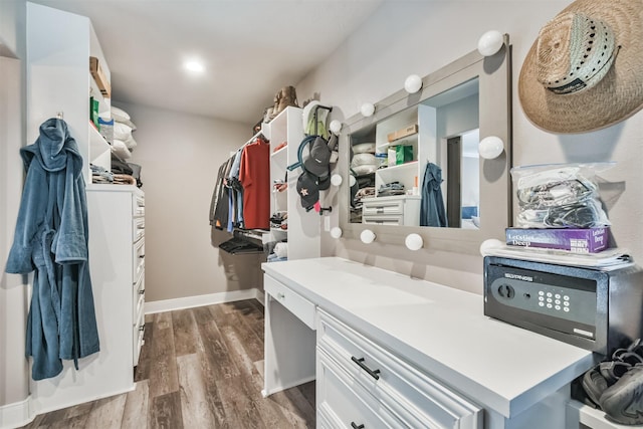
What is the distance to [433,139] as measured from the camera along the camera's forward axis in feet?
4.39

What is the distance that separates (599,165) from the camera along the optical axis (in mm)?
761

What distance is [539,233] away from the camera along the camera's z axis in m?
0.80

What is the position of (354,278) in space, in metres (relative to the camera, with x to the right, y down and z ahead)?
(0.16, 0.32, 1.42)

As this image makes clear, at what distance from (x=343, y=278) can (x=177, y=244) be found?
2.75 metres

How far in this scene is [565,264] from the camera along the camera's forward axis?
0.70 m

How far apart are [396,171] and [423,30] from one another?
0.69 meters

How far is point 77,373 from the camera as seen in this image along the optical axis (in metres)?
1.71

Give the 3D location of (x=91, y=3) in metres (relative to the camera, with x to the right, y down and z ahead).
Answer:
(-1.34, -1.23, 1.66)

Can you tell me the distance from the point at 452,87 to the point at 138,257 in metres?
2.37

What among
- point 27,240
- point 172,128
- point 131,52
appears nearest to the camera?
point 27,240

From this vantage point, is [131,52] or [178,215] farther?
[178,215]

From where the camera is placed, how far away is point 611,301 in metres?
0.63

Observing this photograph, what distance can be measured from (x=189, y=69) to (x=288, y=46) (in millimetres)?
944

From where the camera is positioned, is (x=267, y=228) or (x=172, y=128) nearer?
(x=267, y=228)

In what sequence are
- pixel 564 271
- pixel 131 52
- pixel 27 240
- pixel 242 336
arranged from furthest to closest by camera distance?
pixel 242 336
pixel 131 52
pixel 27 240
pixel 564 271

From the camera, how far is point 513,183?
1.02 meters

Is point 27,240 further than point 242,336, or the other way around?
point 242,336

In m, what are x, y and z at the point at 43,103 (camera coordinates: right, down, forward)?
(-1.62, -0.64, 1.65)

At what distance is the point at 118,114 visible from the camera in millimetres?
2441

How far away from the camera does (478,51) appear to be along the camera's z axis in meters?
1.11

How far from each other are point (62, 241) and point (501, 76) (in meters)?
2.20

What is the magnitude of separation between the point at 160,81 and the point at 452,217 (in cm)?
280
